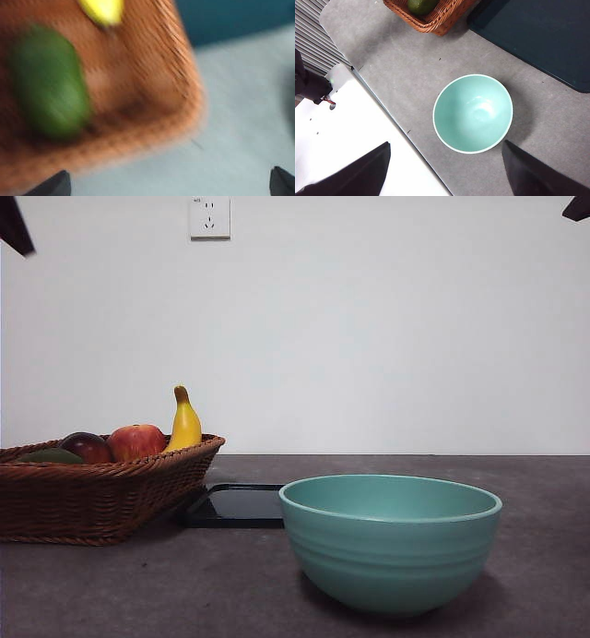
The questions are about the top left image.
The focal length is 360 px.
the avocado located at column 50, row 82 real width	5.1 centimetres
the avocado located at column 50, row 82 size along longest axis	8.9 centimetres
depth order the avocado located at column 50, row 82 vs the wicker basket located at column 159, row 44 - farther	the wicker basket
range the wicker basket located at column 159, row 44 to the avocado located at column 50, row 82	9.6 centimetres
